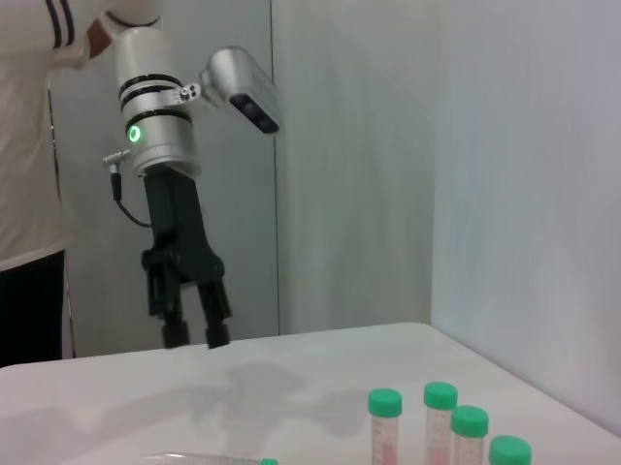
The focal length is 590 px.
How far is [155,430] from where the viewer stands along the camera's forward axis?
61.5cm

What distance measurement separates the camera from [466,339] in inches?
34.80

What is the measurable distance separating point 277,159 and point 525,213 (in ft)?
4.18

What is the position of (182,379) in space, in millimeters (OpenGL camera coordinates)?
(-170, -184, -747)

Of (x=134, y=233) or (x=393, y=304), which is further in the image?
(x=134, y=233)

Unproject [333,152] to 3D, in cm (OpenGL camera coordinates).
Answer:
(3.9, 20.0, -143.6)

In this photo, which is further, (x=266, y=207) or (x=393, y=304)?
(x=266, y=207)

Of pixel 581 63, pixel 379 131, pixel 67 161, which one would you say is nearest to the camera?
pixel 581 63

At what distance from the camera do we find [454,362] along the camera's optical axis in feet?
2.68

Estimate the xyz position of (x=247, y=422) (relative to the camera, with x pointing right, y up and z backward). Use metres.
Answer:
(-0.074, -0.203, -0.632)

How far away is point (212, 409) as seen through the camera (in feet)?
2.18

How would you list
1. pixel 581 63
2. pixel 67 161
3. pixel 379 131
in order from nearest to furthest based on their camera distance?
pixel 581 63 < pixel 379 131 < pixel 67 161

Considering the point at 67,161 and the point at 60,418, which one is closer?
the point at 60,418

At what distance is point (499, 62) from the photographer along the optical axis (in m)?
0.76

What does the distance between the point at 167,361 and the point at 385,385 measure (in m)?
0.30

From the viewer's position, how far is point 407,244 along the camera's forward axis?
112.8cm

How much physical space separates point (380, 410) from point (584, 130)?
0.41 metres

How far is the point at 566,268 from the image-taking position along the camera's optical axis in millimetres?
667

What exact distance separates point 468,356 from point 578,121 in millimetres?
366

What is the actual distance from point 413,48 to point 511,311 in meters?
0.51

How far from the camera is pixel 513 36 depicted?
2.387ft

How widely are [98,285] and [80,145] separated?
46.0 centimetres

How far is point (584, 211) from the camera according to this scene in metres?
0.63
